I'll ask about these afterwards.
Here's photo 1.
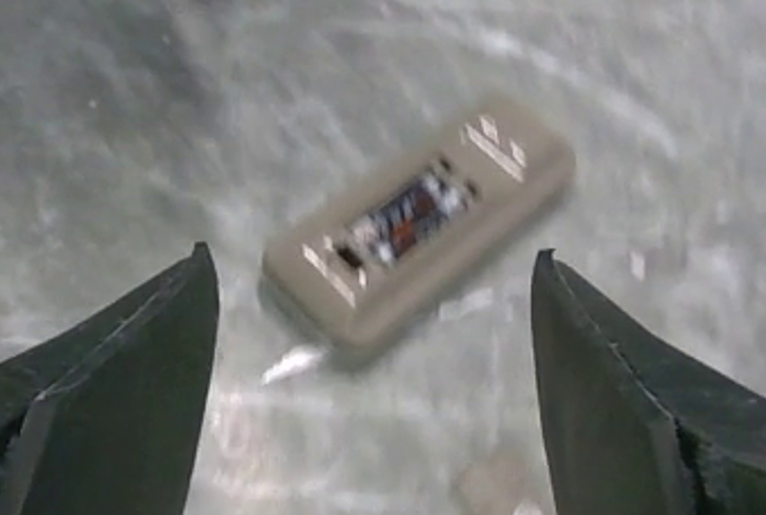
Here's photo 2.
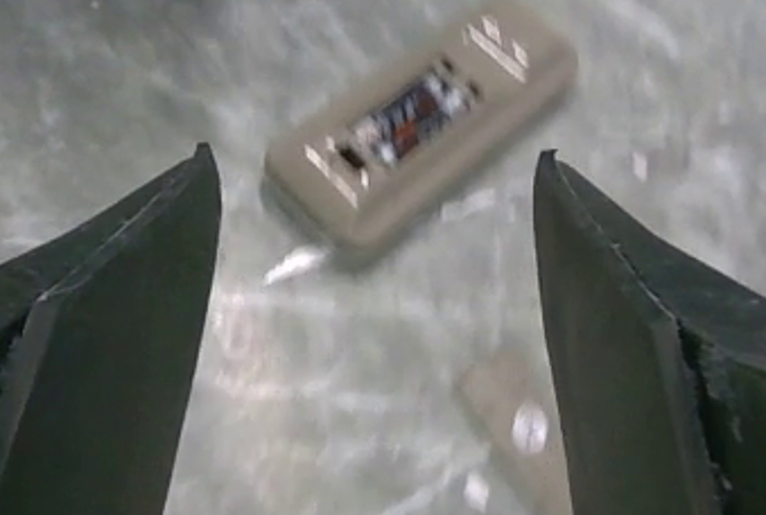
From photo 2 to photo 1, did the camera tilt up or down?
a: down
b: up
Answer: b: up
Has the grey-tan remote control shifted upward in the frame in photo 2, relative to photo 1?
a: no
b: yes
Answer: b: yes
